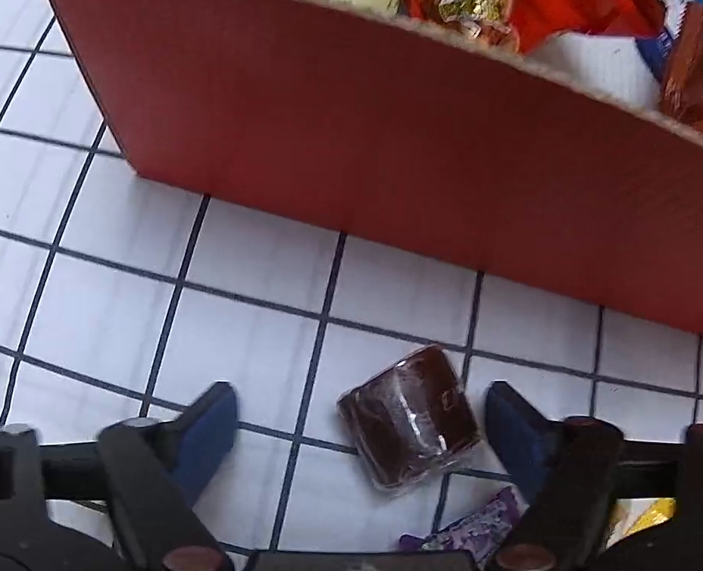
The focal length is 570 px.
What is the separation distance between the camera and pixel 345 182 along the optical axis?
0.146 m

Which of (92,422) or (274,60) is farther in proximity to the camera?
(92,422)

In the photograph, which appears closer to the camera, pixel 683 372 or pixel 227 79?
pixel 227 79

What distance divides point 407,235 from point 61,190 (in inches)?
4.75

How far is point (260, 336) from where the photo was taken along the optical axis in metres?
0.175

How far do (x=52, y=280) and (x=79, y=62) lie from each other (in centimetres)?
8.2

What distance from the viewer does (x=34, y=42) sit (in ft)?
0.638

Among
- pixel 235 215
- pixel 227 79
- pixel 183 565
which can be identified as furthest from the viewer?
pixel 235 215

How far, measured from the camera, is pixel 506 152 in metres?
0.107

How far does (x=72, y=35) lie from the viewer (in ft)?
0.350

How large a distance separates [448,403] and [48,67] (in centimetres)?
19.4

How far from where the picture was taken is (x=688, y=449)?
0.083 metres

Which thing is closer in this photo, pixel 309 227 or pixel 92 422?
pixel 92 422

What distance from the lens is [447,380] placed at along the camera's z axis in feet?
0.505

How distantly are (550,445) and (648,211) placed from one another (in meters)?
0.054

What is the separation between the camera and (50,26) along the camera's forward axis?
0.197 m

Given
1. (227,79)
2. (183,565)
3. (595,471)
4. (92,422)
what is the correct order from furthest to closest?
(92,422), (227,79), (595,471), (183,565)

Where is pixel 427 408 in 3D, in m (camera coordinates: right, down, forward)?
(0.020, 0.033, 0.150)

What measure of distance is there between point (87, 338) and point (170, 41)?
10.6 cm

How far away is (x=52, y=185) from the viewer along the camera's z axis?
18.0cm

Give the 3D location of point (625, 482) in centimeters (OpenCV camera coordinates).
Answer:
(4.8, 3.5, 8.7)

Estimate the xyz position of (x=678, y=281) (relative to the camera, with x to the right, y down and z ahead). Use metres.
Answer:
(0.094, 0.000, 0.145)
